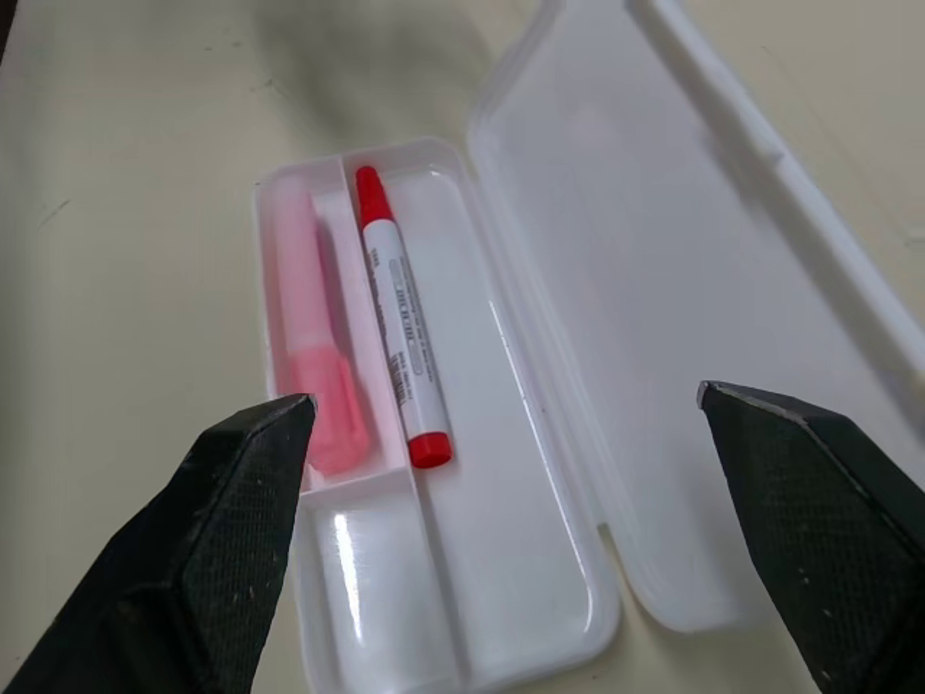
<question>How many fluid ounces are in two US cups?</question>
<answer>16 fluid ounces</answer>
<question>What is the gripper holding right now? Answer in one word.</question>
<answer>Nothing</answer>
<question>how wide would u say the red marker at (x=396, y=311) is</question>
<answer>15 millimetres</answer>
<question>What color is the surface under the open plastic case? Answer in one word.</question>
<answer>Beige</answer>
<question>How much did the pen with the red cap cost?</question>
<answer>Can't tell from the photo</answer>
